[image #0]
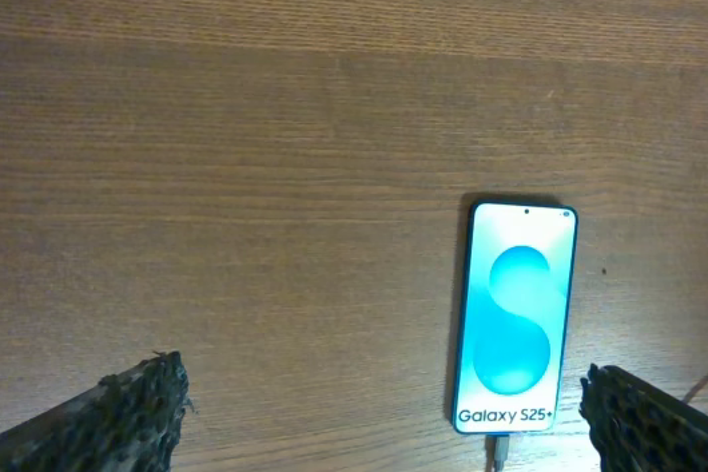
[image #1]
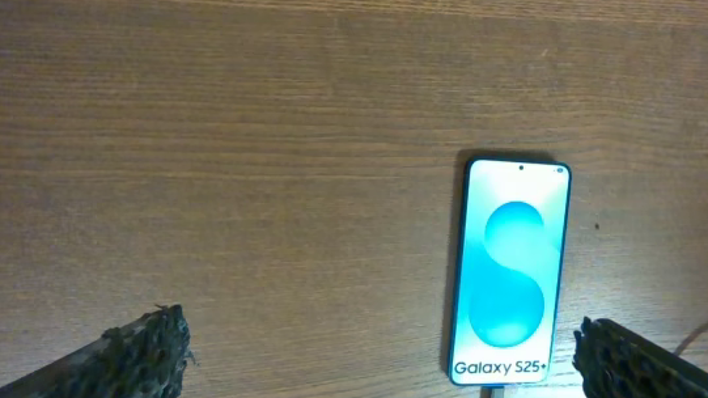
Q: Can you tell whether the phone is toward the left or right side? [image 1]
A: right
